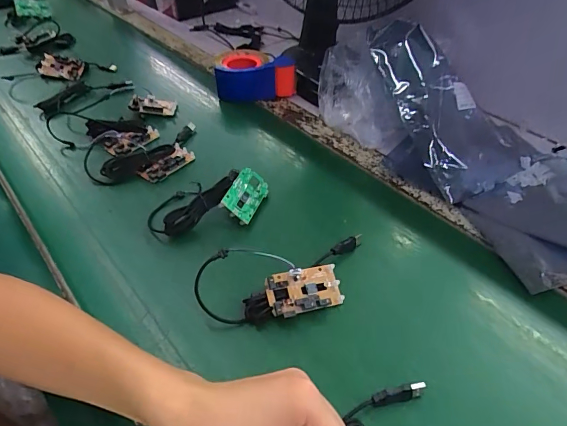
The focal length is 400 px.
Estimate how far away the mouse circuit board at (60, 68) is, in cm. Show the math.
Edge pixels: (37, 63), (84, 72)
Physical size ≈ 9.5 cm
Size in the image = √((84 - 37)² + (72 - 63)²) = 48 px
Depth = focal length · physical size / size in the image = 400 · 9.5 / 48 = 79.2 cm
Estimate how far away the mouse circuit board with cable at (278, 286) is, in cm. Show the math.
Edge pixels: (195, 297), (360, 235)
Physical size ≈ 18.8 cm
Size in the image = √((360 - 195)² + (297 - 235)²) = 176 px
Depth = focal length · physical size / size in the image = 400 · 18.8 / 176 = 42.7 cm
